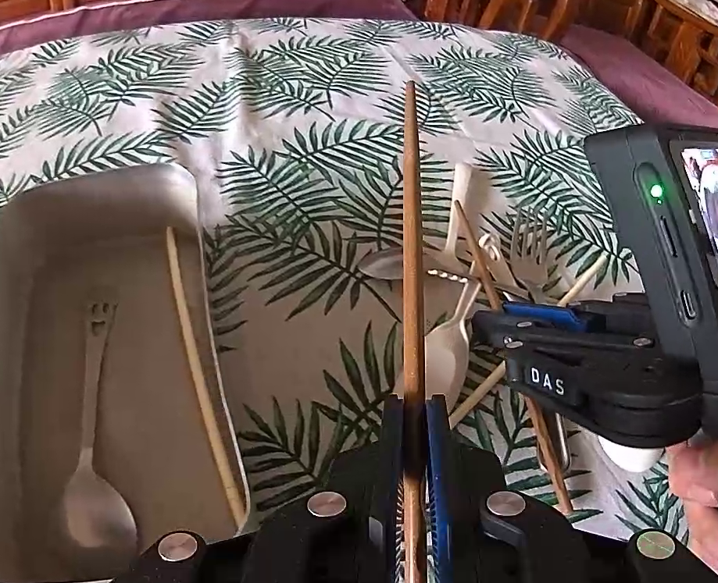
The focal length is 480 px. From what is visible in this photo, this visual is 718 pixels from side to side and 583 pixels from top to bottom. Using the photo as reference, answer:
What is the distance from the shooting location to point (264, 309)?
0.260m

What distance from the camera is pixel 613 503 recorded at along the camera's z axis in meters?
0.204

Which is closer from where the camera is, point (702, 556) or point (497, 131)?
point (702, 556)

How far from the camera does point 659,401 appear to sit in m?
0.120

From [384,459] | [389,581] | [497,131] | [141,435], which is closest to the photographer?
[389,581]

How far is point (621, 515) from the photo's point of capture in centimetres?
19.9

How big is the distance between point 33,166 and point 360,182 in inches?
10.77

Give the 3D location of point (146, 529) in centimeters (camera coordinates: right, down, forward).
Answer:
(-9.5, 10.2, 17.6)

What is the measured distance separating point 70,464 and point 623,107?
2.267 feet

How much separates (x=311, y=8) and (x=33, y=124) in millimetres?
727

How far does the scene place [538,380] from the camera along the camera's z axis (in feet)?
0.533

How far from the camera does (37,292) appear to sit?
0.799ft

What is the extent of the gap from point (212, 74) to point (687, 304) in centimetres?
45.9

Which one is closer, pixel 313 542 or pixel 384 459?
pixel 313 542

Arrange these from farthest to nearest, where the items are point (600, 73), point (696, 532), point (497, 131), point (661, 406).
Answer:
point (600, 73) → point (497, 131) → point (696, 532) → point (661, 406)

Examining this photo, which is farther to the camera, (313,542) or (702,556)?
(702,556)

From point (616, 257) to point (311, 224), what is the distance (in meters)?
0.228

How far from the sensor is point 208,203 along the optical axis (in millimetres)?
309

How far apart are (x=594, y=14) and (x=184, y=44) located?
52.02 inches

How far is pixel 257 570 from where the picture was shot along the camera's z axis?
6.4 centimetres

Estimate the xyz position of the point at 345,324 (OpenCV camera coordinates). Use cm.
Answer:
(-0.7, 1.8, 26.1)

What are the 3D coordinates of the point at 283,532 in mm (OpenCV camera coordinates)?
(-14, 40, 73)

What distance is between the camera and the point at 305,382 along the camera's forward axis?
0.236 metres
